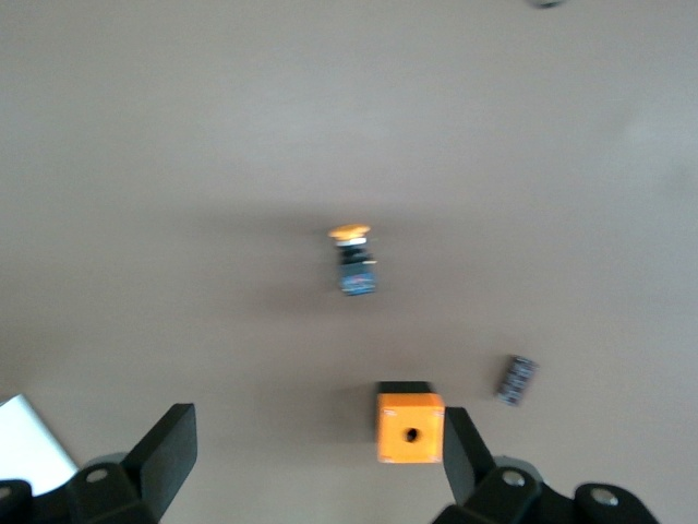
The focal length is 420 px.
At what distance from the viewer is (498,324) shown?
548 mm

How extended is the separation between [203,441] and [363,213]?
1.215 feet

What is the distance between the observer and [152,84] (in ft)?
1.513

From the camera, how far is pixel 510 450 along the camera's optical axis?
0.591 m

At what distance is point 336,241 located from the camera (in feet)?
1.681

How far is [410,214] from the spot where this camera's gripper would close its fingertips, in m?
0.376

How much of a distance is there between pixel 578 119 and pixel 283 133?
34.8cm

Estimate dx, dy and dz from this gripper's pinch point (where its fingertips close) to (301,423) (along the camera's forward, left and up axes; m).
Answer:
(0.400, 0.056, -0.153)

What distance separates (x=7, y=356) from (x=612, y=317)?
0.776 m

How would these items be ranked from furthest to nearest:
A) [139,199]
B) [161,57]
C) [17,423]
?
1. [17,423]
2. [139,199]
3. [161,57]

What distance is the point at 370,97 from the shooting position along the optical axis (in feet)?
1.565

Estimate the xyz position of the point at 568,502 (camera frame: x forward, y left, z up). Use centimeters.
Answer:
(10.2, -5.3, -5.8)

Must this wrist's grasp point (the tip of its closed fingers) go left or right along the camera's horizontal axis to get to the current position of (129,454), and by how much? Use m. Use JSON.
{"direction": "left", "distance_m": 0.050}

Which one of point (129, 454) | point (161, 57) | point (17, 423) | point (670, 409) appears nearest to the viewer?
point (129, 454)

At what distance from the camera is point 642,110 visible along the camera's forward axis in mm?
497

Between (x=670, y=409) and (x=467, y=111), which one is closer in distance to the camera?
(x=467, y=111)

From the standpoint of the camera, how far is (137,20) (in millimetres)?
446

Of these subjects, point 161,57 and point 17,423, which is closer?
point 161,57

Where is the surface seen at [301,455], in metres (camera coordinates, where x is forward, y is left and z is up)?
(0.574, 0.069, -0.262)

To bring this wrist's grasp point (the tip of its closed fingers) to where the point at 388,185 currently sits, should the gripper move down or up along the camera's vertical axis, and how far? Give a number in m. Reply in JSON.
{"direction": "up", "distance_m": 0.153}

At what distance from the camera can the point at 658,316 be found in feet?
1.830

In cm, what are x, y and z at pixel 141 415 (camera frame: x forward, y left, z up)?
(54.7, 27.5, -19.8)

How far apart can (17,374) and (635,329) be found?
31.58 inches

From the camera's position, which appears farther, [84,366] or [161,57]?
[84,366]

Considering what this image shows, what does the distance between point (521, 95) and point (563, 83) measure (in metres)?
0.050

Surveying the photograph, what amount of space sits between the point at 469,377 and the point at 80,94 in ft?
1.891

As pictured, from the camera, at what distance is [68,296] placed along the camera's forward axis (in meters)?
0.508
